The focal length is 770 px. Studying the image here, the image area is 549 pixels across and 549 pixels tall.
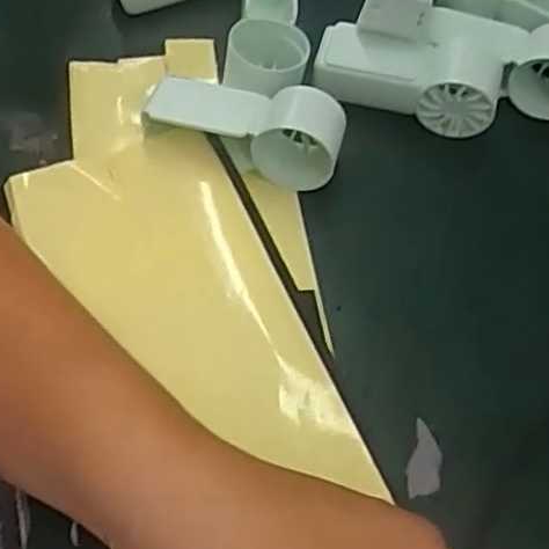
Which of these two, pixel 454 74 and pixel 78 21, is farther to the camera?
pixel 78 21

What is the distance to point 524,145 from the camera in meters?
0.400

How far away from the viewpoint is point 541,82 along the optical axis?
0.426 m

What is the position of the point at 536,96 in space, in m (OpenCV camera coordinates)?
(0.145, -0.098, 0.425)

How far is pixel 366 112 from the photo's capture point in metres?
0.396

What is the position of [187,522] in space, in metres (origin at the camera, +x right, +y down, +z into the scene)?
(-0.024, 0.067, 0.211)

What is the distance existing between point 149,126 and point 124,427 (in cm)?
17.7

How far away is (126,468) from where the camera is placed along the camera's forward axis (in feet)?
0.729

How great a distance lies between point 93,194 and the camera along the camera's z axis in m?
0.365

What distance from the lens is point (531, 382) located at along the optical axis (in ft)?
1.137

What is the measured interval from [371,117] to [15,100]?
182 millimetres

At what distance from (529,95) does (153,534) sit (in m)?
0.322

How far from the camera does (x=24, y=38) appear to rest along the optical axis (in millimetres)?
414

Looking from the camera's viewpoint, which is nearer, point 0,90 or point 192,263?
point 192,263

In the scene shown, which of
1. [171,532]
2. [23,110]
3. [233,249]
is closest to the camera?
[171,532]

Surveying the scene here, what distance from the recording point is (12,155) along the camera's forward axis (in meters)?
0.378

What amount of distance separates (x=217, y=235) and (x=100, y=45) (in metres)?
0.138

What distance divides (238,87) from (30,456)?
201 millimetres

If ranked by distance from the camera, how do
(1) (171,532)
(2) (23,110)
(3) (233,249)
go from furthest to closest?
(2) (23,110) > (3) (233,249) > (1) (171,532)

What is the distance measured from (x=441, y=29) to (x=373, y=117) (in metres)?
0.056

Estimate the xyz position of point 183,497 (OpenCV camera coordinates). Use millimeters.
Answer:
(-25, 62, 217)

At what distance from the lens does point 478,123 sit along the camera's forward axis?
1.269 ft

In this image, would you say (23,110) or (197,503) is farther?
(23,110)
